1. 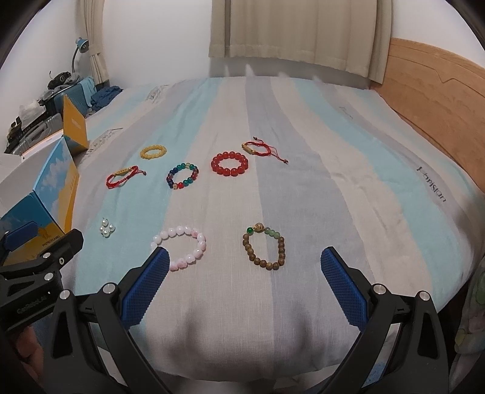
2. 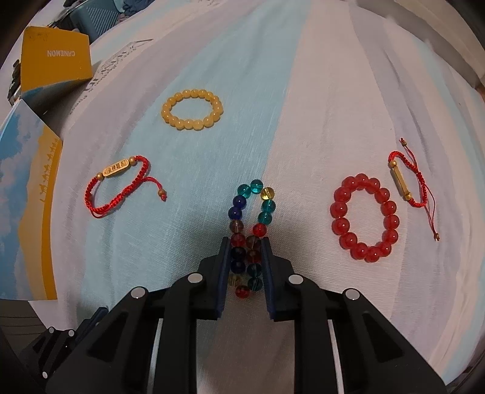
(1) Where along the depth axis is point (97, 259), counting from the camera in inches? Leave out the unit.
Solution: 4.9
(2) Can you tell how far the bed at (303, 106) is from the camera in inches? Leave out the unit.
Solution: 7.0
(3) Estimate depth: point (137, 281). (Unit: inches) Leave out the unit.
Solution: 4.8
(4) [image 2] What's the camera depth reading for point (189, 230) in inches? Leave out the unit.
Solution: 5.3
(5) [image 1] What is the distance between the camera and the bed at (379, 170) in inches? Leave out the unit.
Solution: 14.8
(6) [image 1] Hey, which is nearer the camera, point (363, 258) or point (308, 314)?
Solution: point (308, 314)
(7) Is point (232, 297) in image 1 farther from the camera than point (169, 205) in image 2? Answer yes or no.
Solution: yes
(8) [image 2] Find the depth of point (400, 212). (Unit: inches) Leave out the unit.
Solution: 5.4
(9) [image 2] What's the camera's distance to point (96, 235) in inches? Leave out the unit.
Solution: 5.1
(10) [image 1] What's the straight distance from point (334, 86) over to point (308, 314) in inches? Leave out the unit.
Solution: 51.2
